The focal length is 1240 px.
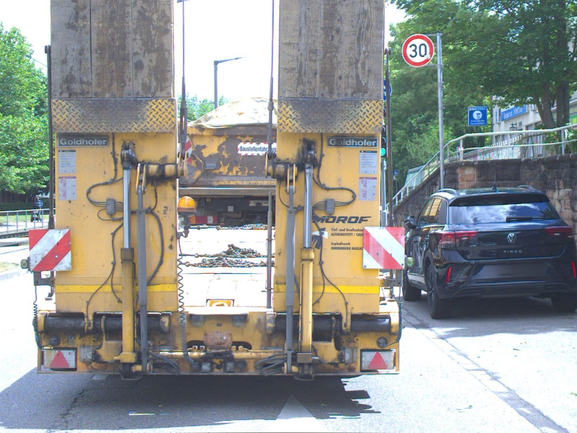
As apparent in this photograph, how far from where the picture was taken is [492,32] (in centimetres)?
2504

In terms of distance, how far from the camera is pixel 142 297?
842 centimetres

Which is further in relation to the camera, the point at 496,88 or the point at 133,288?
the point at 496,88

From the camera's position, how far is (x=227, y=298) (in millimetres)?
9016

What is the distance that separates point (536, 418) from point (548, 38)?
16.4 metres

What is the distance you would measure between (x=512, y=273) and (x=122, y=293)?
22.5 ft

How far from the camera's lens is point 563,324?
46.3 ft

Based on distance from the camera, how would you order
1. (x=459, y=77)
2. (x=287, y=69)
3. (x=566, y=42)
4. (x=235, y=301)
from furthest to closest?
(x=459, y=77)
(x=566, y=42)
(x=235, y=301)
(x=287, y=69)

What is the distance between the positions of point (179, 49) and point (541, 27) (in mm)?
18517

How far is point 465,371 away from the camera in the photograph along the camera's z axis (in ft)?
35.2

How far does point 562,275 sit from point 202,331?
6852mm

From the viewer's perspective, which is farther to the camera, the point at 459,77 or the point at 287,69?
the point at 459,77

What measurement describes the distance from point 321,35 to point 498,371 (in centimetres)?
389

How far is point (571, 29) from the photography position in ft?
79.0

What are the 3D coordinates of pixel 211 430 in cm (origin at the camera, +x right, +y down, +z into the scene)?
(-51, 140, 811)

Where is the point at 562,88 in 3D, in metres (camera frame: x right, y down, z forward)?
(5.68, -2.64, 25.72)

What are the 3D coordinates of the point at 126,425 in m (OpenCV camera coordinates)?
(-1.08, 1.38, 8.20)

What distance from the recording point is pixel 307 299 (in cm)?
840

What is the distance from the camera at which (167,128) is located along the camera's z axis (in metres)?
8.29

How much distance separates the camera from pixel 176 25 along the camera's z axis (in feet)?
27.0

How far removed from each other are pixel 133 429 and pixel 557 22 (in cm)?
1879

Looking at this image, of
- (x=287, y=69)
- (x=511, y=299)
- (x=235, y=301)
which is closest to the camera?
(x=287, y=69)

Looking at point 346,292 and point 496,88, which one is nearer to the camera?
point 346,292
